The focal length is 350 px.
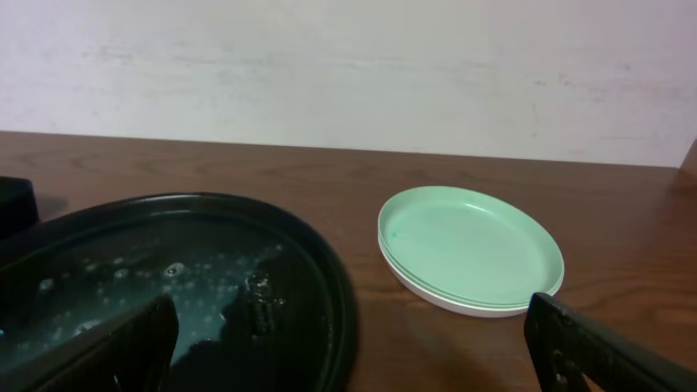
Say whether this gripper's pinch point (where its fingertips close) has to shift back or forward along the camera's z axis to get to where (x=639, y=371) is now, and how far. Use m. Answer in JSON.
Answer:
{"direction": "back", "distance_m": 0.036}

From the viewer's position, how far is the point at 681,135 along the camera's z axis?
1.873ft

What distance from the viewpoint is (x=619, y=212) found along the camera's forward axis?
467 millimetres

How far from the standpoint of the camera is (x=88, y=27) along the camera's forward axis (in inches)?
20.98

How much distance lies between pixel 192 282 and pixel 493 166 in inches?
18.83

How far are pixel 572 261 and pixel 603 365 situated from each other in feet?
1.208

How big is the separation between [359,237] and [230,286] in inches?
5.87

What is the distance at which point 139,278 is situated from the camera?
331 mm

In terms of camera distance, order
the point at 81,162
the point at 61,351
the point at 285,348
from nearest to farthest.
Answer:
the point at 61,351 < the point at 285,348 < the point at 81,162

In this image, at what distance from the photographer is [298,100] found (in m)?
0.575

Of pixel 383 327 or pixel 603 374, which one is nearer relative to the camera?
pixel 603 374

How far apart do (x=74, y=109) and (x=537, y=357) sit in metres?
0.751

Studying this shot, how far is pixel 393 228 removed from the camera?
1.282 ft

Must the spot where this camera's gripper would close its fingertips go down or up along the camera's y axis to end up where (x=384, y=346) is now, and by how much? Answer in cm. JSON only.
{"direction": "down", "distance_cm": 8.7}

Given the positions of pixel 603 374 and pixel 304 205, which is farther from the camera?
pixel 304 205

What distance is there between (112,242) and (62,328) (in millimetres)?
108

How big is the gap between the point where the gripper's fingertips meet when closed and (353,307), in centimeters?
21.8

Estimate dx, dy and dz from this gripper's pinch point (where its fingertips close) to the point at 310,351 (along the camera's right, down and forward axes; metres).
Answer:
(-0.026, 0.086, 0.177)

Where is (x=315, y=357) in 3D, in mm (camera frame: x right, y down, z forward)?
(-23, 124, 267)

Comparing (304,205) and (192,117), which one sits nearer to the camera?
(304,205)

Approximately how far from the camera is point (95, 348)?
0.067 metres

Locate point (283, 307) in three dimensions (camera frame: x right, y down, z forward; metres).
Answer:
(-0.054, 0.098, 0.307)

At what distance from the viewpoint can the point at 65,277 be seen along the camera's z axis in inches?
12.95

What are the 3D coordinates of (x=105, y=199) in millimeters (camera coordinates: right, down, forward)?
(-310, 7, 453)

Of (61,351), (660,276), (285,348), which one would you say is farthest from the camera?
(660,276)

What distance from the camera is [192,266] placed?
0.347 meters

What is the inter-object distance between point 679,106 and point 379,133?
0.468 m
